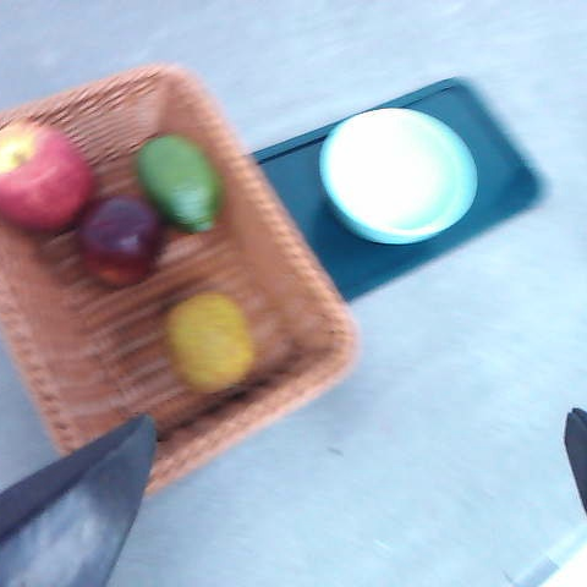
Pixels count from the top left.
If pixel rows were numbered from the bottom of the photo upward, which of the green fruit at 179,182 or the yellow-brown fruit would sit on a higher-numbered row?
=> the green fruit
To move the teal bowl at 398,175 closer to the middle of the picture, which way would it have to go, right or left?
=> left
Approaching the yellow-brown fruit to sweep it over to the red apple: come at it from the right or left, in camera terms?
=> right
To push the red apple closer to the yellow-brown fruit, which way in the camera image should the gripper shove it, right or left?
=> right
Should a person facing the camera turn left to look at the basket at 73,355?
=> no
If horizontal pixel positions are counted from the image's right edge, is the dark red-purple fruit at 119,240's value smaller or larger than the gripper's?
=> larger
